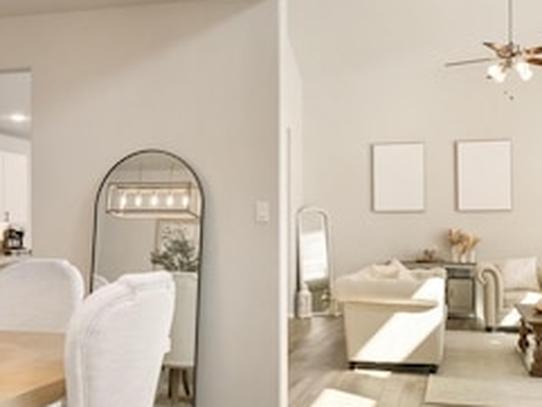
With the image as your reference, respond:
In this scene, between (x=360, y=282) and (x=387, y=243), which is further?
(x=387, y=243)

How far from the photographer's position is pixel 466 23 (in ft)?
23.4

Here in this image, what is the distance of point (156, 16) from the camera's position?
395 centimetres

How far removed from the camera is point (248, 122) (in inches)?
148

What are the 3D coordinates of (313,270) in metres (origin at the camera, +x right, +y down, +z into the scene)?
(0.59, 0.92, 8.24)

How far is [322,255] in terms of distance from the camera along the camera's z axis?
8.42 m

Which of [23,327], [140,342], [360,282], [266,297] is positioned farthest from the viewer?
[360,282]

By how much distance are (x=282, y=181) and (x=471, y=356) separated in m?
2.99

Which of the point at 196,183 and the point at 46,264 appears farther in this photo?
the point at 196,183

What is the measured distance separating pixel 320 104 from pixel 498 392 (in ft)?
17.1

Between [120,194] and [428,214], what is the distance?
5.21 metres

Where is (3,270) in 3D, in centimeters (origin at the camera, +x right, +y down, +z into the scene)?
(-124, 32, 293)

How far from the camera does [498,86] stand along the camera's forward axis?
7991 mm

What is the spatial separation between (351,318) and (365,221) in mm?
3421

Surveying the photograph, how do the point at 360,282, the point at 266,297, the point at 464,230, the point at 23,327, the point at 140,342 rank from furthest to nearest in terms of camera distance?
1. the point at 464,230
2. the point at 360,282
3. the point at 266,297
4. the point at 23,327
5. the point at 140,342

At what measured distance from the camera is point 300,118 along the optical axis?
8.58 m

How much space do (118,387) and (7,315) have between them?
1416 mm

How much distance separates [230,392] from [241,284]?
0.66m

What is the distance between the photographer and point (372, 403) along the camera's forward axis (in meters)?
4.11

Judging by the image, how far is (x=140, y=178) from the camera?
3940 mm

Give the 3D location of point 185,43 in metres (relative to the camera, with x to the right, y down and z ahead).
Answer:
(-0.52, -0.98, 3.89)

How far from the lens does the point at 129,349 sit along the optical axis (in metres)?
1.74

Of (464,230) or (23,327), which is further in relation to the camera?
(464,230)
